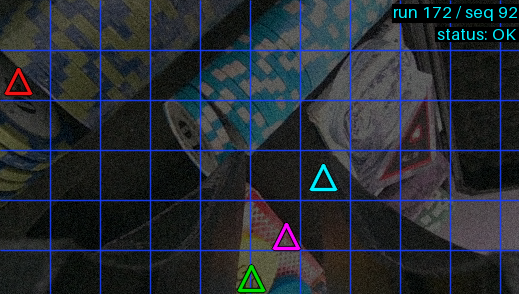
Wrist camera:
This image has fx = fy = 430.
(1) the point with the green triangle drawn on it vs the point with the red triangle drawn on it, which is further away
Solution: The point with the green triangle drawn on it
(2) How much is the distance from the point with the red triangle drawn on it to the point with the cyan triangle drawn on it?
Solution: 9.3 centimetres
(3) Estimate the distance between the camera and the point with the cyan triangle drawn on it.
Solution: 13.3 centimetres
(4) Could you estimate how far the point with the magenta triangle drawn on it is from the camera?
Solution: 21.0 centimetres
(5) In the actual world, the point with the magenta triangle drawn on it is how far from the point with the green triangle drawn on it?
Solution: 2.7 centimetres
